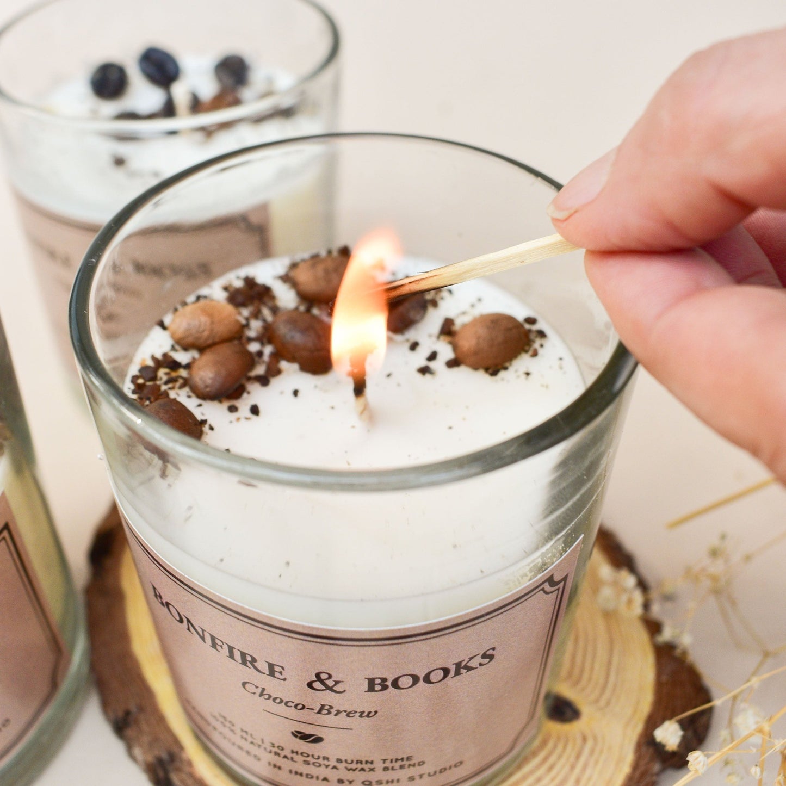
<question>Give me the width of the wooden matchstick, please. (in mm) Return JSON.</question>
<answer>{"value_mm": 3}</answer>
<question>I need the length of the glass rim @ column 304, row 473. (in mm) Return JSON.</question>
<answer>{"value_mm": 67}</answer>
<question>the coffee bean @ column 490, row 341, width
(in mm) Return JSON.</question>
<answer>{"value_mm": 9}</answer>
